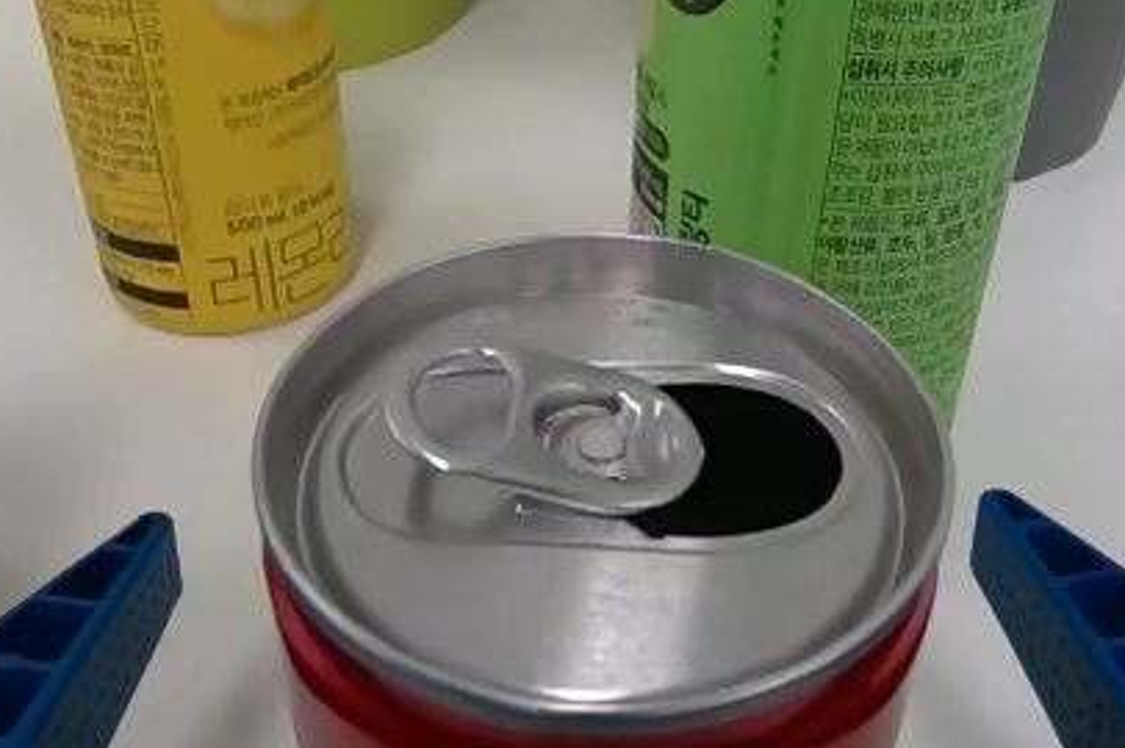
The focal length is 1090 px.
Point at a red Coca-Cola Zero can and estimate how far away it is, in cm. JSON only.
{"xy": [602, 649], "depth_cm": 6.7}
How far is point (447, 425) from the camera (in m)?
0.085
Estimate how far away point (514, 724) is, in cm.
6.4
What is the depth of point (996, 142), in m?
0.162
